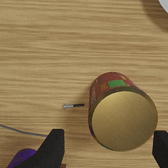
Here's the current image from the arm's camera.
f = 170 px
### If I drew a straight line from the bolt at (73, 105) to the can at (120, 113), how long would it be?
About 12.3 cm.

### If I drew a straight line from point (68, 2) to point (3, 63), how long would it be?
About 13.8 cm.

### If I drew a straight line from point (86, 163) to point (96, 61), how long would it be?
About 18.7 cm.

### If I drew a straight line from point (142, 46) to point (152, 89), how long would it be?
About 7.1 cm.

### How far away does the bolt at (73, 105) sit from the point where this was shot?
About 28.2 cm.

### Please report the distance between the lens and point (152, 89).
About 27.6 cm.

